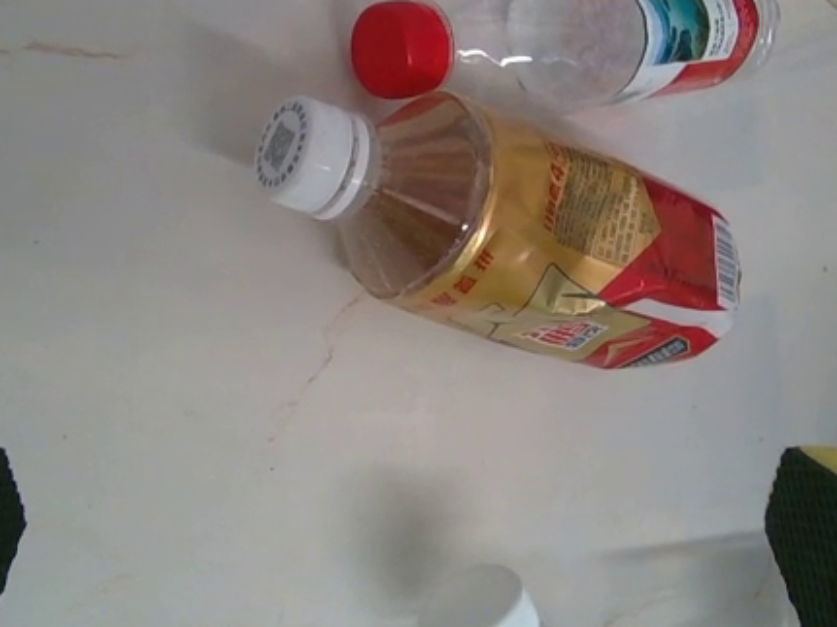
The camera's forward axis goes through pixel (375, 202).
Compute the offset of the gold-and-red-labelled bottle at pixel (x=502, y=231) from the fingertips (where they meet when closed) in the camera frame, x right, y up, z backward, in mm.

(33, 27, -117)

